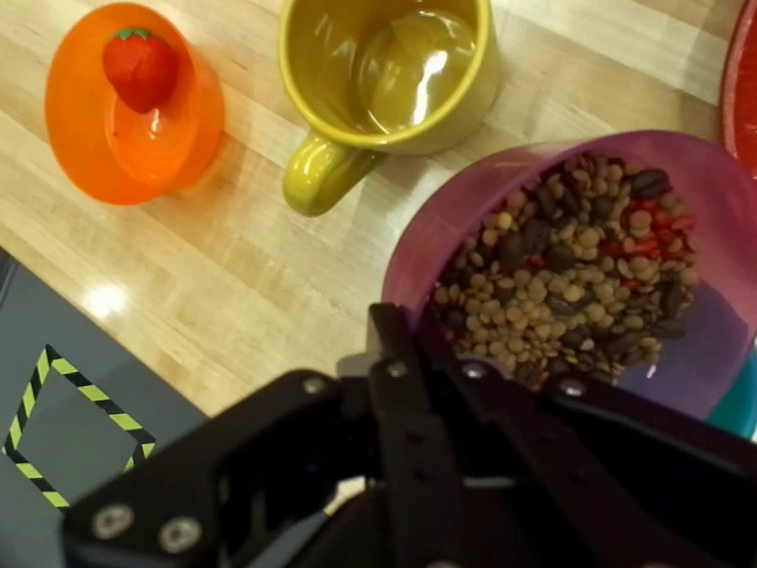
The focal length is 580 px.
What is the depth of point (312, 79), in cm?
27.4
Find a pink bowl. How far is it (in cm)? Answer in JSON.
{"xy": [739, 210], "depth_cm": 17.5}
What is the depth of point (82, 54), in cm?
37.4
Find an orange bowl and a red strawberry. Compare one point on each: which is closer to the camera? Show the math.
Orange bowl: pixel (75, 115), depth ≈ 39.1 cm
Red strawberry: pixel (140, 71), depth ≈ 35.5 cm
Compare the depths: 35.5 < 39.1
Closer: red strawberry
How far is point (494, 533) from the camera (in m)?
0.084
